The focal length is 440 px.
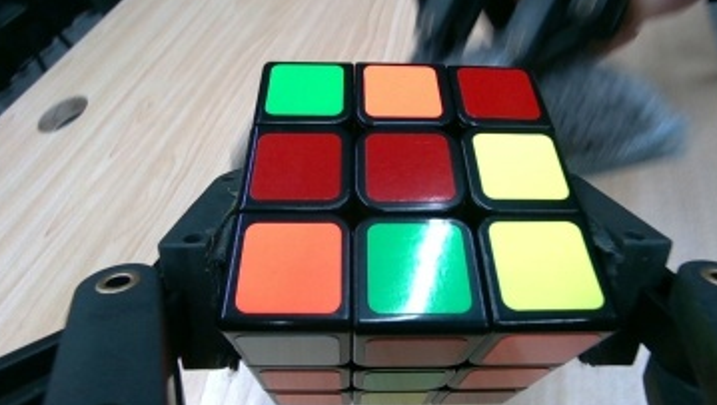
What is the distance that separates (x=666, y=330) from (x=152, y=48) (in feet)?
1.625

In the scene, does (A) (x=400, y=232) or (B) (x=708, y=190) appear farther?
(B) (x=708, y=190)

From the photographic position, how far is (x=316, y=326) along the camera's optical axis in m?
0.060

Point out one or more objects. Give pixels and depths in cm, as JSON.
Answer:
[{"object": "cube", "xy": [418, 192], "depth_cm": 7.2}]

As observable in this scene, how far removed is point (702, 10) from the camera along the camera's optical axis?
292mm

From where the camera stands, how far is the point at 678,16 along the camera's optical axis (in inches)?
11.59

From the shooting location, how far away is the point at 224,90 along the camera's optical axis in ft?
1.209

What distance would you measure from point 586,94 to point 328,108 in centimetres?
10.3

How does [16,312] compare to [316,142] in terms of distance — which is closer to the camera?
[316,142]

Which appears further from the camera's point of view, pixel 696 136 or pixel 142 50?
pixel 142 50

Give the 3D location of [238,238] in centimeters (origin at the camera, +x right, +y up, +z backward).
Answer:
(-1.8, -0.6, -6.7)

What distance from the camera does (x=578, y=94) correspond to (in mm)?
143

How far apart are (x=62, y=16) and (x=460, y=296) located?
2249mm

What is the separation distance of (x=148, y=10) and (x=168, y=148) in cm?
26.9

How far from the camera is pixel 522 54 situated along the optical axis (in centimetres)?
13.4

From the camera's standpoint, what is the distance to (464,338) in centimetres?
6.2

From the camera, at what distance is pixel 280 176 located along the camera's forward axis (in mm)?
73

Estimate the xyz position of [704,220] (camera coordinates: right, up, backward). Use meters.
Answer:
(0.164, -0.009, -0.201)
